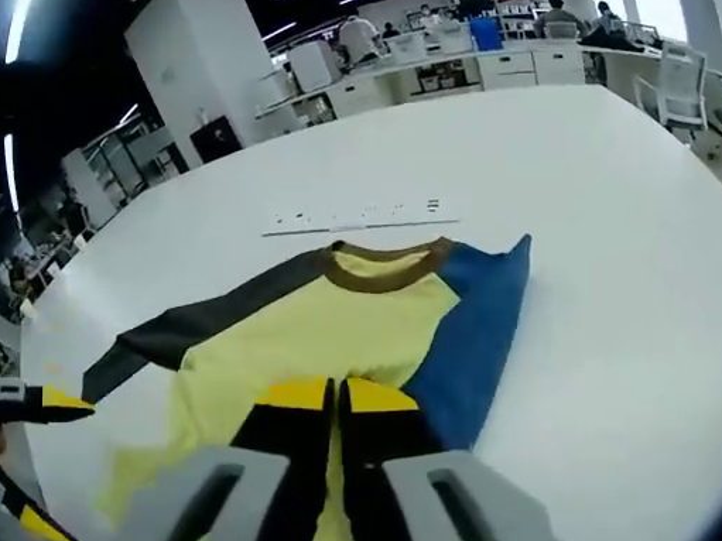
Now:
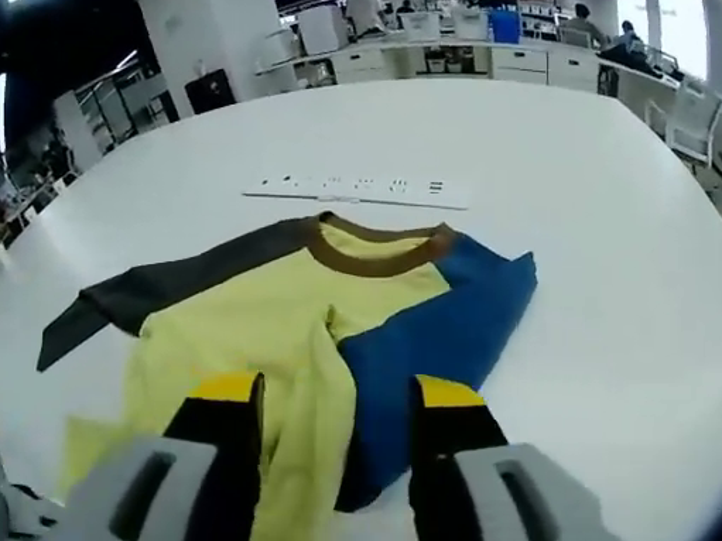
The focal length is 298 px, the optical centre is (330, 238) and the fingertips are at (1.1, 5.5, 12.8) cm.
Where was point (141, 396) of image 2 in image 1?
[188, 421]
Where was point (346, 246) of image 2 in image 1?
[358, 268]
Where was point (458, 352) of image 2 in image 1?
[472, 354]
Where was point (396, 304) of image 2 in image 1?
[409, 314]
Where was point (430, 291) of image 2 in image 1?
[437, 299]
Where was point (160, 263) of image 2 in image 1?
[193, 303]
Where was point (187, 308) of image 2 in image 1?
[224, 339]
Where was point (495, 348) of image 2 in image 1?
[505, 345]
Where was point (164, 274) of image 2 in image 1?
[198, 312]
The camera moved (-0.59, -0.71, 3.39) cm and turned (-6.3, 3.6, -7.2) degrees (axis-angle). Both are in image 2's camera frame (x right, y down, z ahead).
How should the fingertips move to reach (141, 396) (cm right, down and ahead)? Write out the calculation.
In image 1: (188, 421)
Lens distortion: too large to triangulate
Estimated depth: about 17.5 cm
Right of the camera: about -14.8 cm
Down from the camera: about 12.4 cm
Offset = (right, down, depth) - fingertips = (-14.8, 12.4, 17.5) - (1.1, 5.5, 12.8) = (-15.9, 6.9, 4.7) cm
Would closing now pinch that exact spot? no
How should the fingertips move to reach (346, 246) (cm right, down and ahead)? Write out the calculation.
In image 1: (358, 268)
Lens distortion: small
Corrected for the turn = (358, 268) rotated by (6.3, -3.6, 7.2) degrees = (337, 237)
Shift in x = 337 - 346 = -9 px, too small to triangulate
Estimated depth: about 26.3 cm
Right of the camera = (x - centre x) * depth / focal length = (346 - 330) * 26.3 / 298 = 1.4 cm
Down from the camera = (y - centre y) * depth / focal length = (246 - 238) * 26.3 / 298 = 0.7 cm
Offset = (right, down, depth) - fingertips = (1.4, 0.7, 26.3) - (1.1, 5.5, 12.8) = (0.3, -4.8, 13.5) cm
Would closing now pinch that exact spot? no
